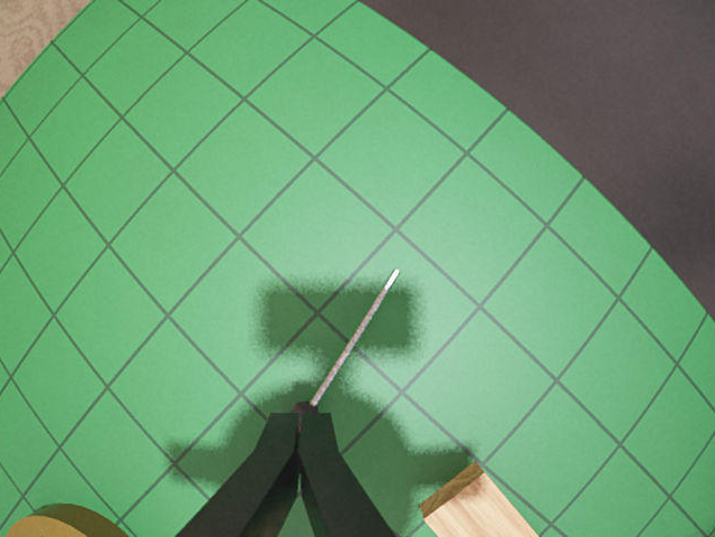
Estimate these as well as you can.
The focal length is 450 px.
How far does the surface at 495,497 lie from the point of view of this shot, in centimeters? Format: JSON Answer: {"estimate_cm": 17.0}
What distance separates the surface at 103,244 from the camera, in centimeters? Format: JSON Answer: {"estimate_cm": 21.0}
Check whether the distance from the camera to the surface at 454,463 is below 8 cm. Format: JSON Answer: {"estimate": false}
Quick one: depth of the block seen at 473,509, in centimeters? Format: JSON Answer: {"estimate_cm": 17.0}
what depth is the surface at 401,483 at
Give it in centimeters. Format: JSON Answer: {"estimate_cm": 19.0}
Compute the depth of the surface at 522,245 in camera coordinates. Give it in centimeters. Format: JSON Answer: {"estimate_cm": 20.3}
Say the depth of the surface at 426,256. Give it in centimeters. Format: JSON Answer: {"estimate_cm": 20.4}
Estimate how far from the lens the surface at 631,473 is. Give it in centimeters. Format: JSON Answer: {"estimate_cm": 18.5}
